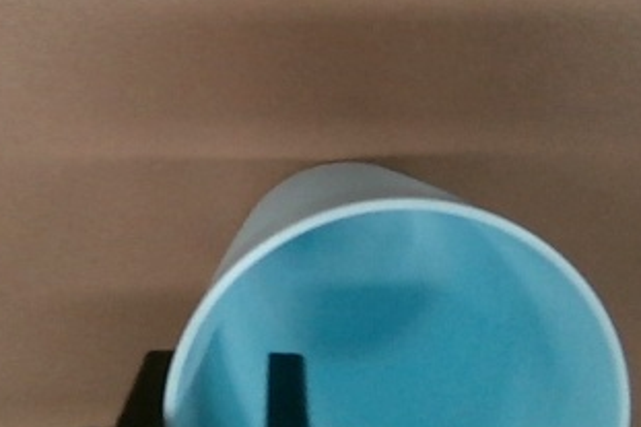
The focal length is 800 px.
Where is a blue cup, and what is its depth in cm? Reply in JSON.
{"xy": [452, 337], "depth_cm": 19.6}
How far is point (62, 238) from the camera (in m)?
0.21
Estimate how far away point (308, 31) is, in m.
0.20
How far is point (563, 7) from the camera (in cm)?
20.4
